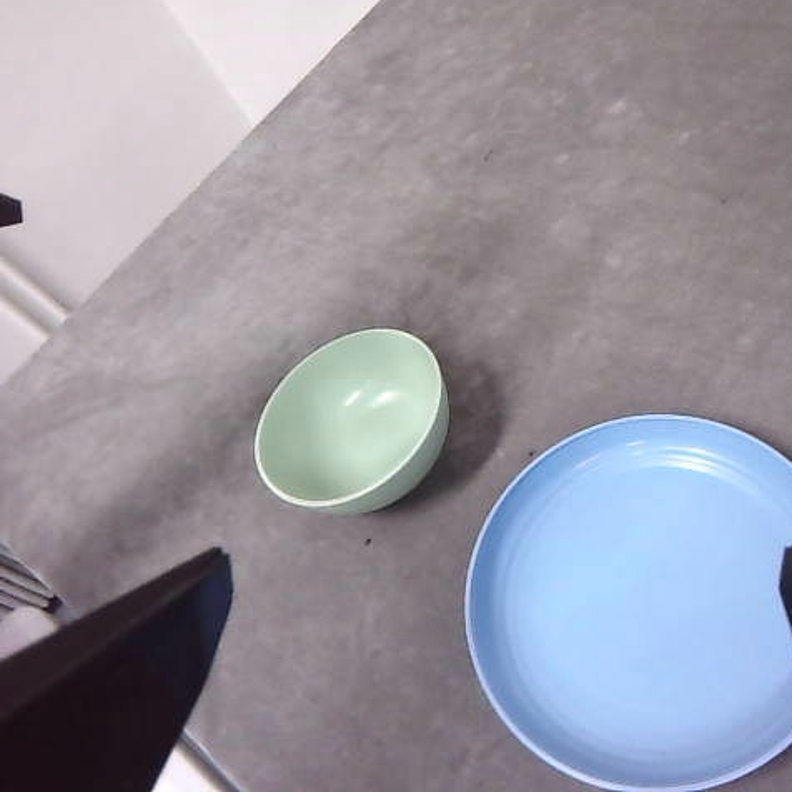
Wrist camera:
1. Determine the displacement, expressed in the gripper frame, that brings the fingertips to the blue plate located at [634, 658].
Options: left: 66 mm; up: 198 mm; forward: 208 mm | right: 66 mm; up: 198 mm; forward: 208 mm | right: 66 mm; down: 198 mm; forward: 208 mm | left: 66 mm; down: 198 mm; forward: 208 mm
right: 66 mm; down: 198 mm; forward: 208 mm
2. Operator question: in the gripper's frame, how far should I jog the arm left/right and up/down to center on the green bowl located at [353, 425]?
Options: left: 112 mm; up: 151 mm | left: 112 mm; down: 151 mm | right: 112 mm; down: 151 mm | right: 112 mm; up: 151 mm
left: 112 mm; down: 151 mm
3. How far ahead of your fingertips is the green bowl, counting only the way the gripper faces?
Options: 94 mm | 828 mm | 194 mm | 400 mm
400 mm
